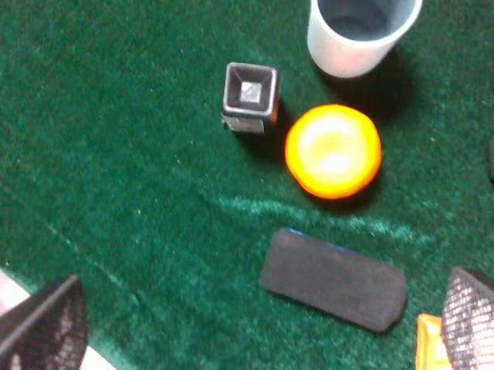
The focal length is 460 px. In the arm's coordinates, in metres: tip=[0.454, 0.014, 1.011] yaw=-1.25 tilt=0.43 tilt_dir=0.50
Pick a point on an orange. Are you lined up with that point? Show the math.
Orange: at (333, 156)
Where the gripper would land: (277, 233)
Gap right in the picture ≈ 0.045 m
Gap up in the picture ≈ 0.061 m
Picture right, in the arm's axes = (cos(yaw), sin(yaw)) = (cos(-1.25), sin(-1.25)) = (0.315, -0.949)
Picture up, in the arm's axes = (-sin(yaw), cos(yaw)) = (0.949, 0.315)
Move = gap right * picture right + gap up * picture up = 0.045 * (0.315, -0.949) + 0.061 * (0.949, 0.315) = (0.072, -0.023) m
Goal = tip + move = (0.454, 0.014) + (0.072, -0.023) = (0.526, -0.009) m
Distance to move = sqrt(0.072^2 + (-0.023)^2) = 0.076 m
Lined up (within 0.02 m)? 0.076 >= 0.02, so no
